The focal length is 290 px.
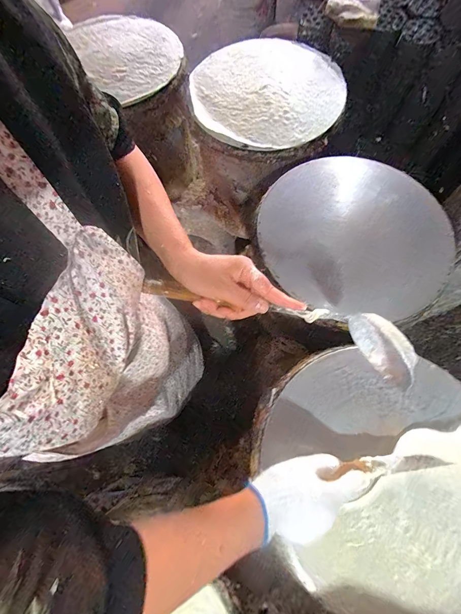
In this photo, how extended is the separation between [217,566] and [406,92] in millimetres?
1207

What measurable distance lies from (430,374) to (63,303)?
56.3 centimetres

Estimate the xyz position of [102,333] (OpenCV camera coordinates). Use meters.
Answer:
(-0.127, 0.026, 0.285)

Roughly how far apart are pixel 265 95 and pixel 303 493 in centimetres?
84.8

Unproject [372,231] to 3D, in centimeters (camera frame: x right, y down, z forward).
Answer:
(29.1, -15.6, 59.0)

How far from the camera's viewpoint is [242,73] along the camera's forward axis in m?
0.764

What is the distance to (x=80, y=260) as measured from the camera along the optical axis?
255 mm

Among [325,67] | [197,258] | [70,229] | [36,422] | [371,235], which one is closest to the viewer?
[36,422]

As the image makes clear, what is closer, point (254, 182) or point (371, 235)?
point (371, 235)

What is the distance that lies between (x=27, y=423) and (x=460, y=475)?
565 millimetres

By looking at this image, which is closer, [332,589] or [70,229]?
[70,229]

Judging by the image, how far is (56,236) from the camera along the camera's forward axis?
0.236m

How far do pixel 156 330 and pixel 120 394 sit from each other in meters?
0.121

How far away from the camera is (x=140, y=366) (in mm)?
459

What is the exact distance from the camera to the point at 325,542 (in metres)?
0.417

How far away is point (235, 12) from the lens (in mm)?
1779

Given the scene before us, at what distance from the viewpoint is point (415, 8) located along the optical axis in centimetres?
83.6

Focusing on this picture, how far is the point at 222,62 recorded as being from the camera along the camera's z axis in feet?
2.571

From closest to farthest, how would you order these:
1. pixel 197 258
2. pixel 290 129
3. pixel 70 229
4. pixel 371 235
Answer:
pixel 70 229
pixel 197 258
pixel 371 235
pixel 290 129

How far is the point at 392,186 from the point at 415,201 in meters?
0.059

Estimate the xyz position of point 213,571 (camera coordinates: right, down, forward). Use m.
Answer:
(-0.017, 0.261, 0.283)

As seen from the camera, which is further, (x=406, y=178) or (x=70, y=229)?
(x=406, y=178)

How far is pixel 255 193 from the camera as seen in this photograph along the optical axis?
2.675 ft
